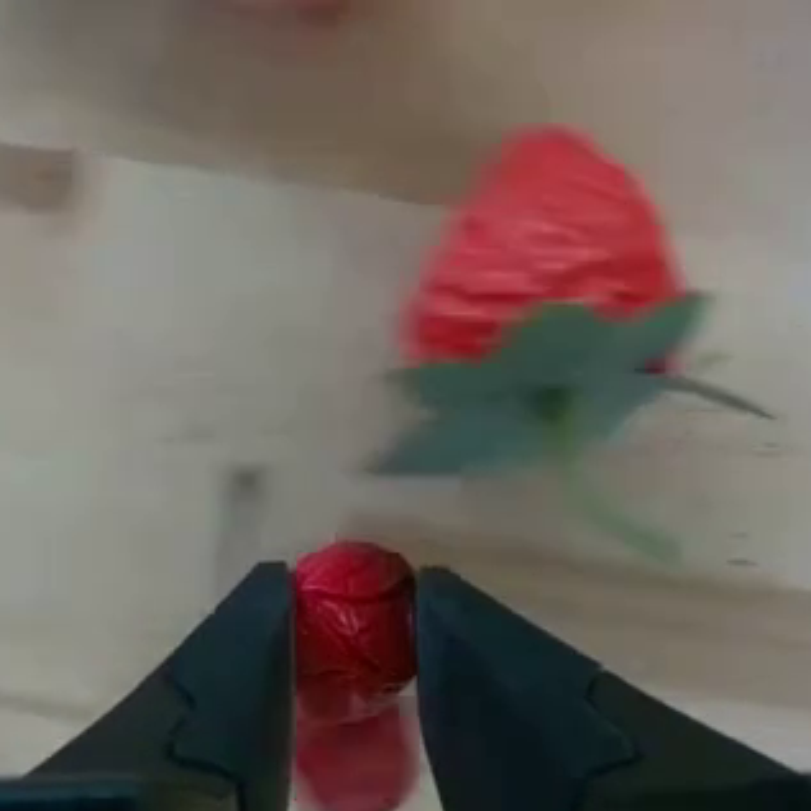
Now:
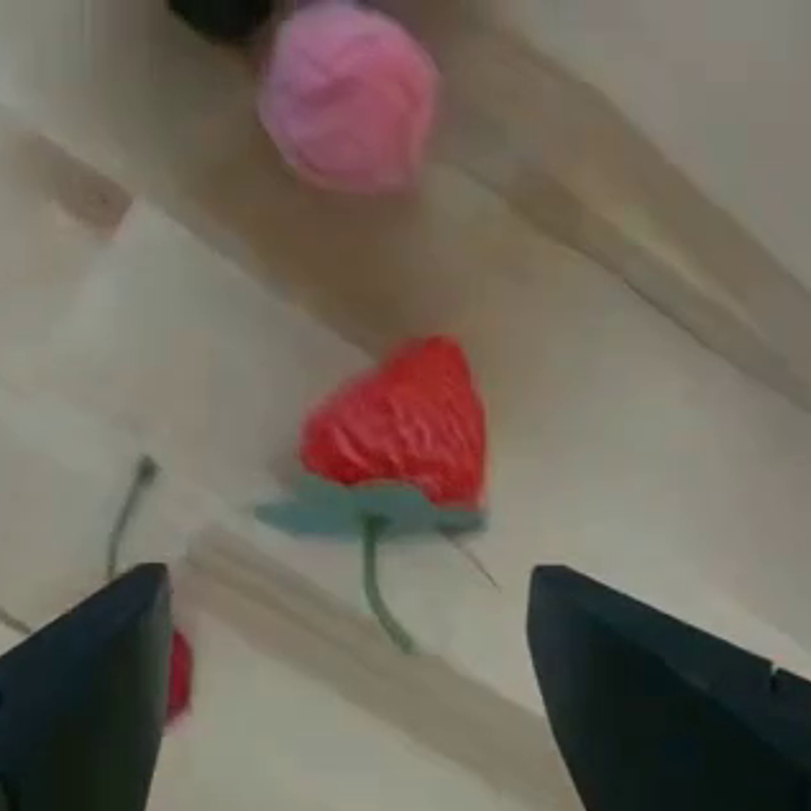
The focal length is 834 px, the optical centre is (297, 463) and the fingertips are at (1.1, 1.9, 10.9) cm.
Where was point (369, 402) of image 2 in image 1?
[463, 237]
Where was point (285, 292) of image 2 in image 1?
[312, 180]
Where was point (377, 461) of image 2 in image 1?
[502, 302]
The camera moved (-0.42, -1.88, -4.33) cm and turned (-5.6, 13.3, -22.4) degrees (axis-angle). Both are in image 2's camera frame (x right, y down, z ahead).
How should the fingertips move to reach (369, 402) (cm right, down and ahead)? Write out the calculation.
Same point in image 1: (463, 237)
Lens distortion: small
Without the rotation = (463, 237) rotated by (5.6, -13.3, 22.4) degrees = (363, 201)
Shift in y = 201 − 402 = -201 px
Pixels from centre = 201 − 463 = -262 px
Depth = (focal length × move down − pixels from centre × move ahead) ÷ shift = (834 × (-1.88) − (-262) × (-4.33)) ÷ (-201) = (-1567.92 − 1134.46) ÷ (-201) = -2702.38 ÷ (-201) = 13.4 cm
Right of the camera = (x − centre x) × depth ÷ focal length = (369 − 297) × 13.4 ÷ 834 = 1.2 cm
Down from the camera = (y − centre y) × depth ÷ focal length = (402 − 463) × 13.4 ÷ 834 = -1.0 cm
Offset = (right, down, depth) − fingertips = (1.2, -1.0, 13.4) − (1.1, 1.9, 10.9) = (0.1, -2.9, 2.5) cm
Would closing now pinch that exact spot? no
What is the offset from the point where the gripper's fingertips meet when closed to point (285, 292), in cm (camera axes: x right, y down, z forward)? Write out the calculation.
Same point in image 1: (312, 180)
Lens distortion: small
Without the rotation = (312, 180) rotated by (5.6, -13.3, 22.4) degrees = (247, 75)
Shift in y = 75 − 292 = -217 px
Pixels from centre = 75 − 463 = -388 px
Depth = (focal length × move down − pixels from centre × move ahead) ÷ shift = (834 × (-1.88) − (-388) × (-4.33)) ÷ (-217) = (-1567.92 − 1680.04) ÷ (-217) = -3247.96 ÷ (-217) = 15.0 cm
Right of the camera = (x − centre x) × depth ÷ focal length = (285 − 297) × 15.0 ÷ 834 = -0.2 cm
Down from the camera = (y − centre y) × depth ÷ focal length = (292 − 463) × 15.0 ÷ 834 = -3.1 cm
Offset = (right, down, depth) − fingertips = (-0.2, -3.1, 15.0) − (1.1, 1.9, 10.9) = (-1.3, -5.0, 4.1) cm
Would closing now pinch that exact spot? no
